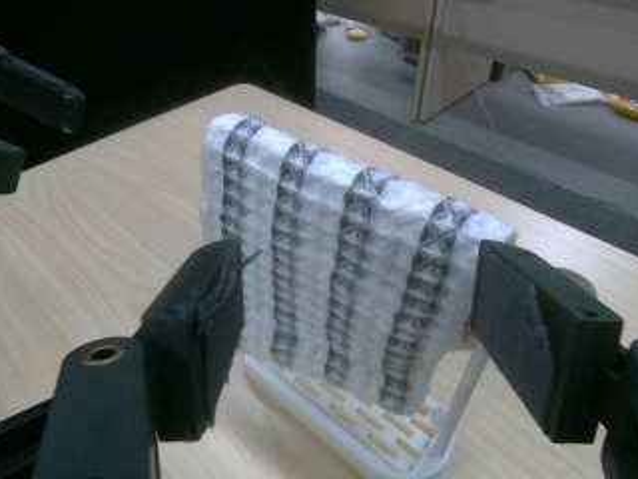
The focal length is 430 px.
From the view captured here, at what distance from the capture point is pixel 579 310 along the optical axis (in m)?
0.069

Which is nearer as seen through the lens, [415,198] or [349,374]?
[415,198]

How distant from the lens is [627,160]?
164.1 cm

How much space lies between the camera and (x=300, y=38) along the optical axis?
4.674 feet

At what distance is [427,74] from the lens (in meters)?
1.725

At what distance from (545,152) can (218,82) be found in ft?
4.158

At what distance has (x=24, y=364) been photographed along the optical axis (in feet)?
1.087

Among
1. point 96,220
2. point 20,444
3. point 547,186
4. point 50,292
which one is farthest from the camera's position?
point 547,186

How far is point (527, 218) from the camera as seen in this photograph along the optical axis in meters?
0.449

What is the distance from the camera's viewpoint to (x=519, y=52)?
4.866 feet

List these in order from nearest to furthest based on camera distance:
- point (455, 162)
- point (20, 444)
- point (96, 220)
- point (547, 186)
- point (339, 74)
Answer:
point (20, 444)
point (96, 220)
point (547, 186)
point (455, 162)
point (339, 74)

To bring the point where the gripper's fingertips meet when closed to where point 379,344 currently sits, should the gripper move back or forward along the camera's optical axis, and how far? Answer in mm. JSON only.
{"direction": "forward", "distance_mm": 88}

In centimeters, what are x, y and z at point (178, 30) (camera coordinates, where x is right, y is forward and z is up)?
(-42.3, 129.7, 62.8)

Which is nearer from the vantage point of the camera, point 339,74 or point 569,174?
point 569,174

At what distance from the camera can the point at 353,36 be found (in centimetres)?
260.8

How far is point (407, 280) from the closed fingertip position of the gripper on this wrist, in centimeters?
6.2

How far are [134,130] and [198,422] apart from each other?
0.591 meters

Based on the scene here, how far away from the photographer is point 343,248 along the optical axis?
0.596 ft

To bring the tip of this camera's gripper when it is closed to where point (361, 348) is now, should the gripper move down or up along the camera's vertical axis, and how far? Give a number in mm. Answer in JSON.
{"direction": "down", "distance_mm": 45}

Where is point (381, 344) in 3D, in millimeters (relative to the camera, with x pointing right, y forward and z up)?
(29, 199, -48)

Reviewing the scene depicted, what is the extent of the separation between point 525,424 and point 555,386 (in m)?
0.264

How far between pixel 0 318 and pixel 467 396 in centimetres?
37.4

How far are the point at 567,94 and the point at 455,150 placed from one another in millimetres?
771

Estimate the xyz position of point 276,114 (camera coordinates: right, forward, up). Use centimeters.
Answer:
(-6.1, 61.4, 17.7)

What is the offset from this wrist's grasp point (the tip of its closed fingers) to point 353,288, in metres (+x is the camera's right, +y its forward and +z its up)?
(0.007, 0.077, -0.013)

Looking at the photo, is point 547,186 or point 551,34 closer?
point 551,34

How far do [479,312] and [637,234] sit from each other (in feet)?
5.115
